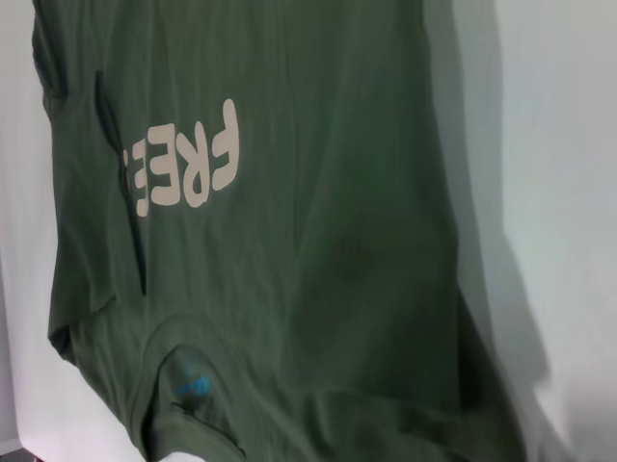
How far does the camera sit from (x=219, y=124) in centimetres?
34.3

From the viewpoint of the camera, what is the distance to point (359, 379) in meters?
0.22

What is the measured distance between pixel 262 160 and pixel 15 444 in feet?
2.63

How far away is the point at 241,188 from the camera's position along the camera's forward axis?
1.067 ft

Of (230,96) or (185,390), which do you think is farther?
(185,390)

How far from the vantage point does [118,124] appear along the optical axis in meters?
0.46

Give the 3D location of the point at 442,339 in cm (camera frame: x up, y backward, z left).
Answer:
(-3.7, -20.8, -4.6)

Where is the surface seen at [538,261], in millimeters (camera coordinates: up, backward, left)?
(-9, -193, -74)

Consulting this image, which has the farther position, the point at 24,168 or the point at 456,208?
the point at 24,168

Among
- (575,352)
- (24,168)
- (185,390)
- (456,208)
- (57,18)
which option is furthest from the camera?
(24,168)

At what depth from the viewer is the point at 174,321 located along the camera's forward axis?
0.41 metres

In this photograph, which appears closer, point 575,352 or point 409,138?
point 575,352

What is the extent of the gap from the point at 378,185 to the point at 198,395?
0.747 feet

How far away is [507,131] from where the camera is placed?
19.9 centimetres

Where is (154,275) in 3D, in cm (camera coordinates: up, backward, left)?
(-3.0, -42.1, 11.5)

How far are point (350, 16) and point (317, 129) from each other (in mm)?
49

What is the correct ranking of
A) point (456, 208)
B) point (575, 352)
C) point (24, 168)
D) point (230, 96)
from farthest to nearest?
1. point (24, 168)
2. point (230, 96)
3. point (456, 208)
4. point (575, 352)

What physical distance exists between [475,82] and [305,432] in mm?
181

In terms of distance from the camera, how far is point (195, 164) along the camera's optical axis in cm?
36.7

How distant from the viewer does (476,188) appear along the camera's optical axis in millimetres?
210

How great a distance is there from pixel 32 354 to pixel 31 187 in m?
0.22

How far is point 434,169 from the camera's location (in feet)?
0.71

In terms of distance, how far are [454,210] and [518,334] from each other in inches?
1.95
